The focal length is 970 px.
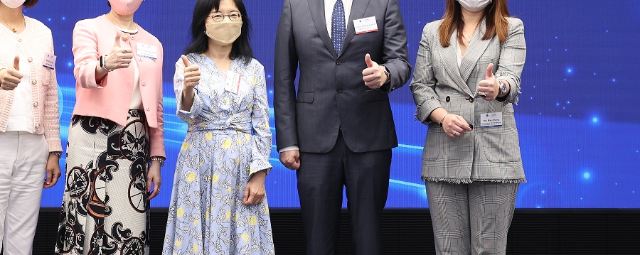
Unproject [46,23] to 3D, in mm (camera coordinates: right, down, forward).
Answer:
(-1573, -597, 5494)

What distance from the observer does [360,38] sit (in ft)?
10.5

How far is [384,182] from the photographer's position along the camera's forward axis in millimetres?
3288

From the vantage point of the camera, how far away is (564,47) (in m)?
5.61

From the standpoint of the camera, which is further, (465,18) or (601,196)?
(601,196)

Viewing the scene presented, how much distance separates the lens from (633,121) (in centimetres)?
565

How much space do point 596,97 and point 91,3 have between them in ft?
9.62

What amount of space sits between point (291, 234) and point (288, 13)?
251 centimetres

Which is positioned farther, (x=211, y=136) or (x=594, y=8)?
(x=594, y=8)

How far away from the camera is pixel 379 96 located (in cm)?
324

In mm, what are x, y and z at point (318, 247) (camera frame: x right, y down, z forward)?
(-8, 402, 3230)

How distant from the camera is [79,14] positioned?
5491 millimetres

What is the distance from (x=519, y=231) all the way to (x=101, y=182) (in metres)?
3.23

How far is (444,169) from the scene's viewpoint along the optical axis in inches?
127

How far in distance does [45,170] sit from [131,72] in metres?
0.48

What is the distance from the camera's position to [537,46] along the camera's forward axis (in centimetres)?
560

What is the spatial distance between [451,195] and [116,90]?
1.16 m

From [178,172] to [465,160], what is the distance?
93cm

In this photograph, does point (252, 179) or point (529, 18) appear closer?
point (252, 179)

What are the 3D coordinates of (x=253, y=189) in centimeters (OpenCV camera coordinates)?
(-21, 19, 303)

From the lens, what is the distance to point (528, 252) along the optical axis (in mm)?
5645
